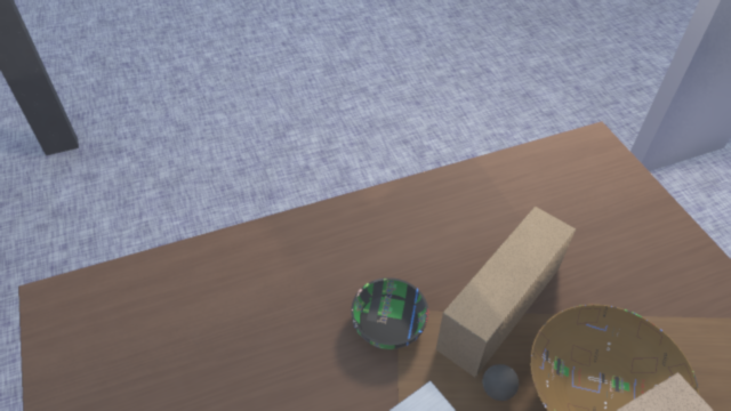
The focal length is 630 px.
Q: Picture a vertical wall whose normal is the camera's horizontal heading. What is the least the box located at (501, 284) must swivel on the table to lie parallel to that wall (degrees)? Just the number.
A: 50
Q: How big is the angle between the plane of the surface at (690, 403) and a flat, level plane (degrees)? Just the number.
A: 0
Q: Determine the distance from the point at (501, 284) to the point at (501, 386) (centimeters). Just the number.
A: 11.1
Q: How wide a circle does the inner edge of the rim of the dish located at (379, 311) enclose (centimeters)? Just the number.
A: 8.8
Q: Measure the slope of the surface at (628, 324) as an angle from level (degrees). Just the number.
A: 52
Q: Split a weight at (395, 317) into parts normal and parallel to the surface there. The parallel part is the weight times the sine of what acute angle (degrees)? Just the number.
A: 0
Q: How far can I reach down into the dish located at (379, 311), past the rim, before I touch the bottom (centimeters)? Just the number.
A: 2.4
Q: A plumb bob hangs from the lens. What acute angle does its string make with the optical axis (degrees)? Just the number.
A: 41
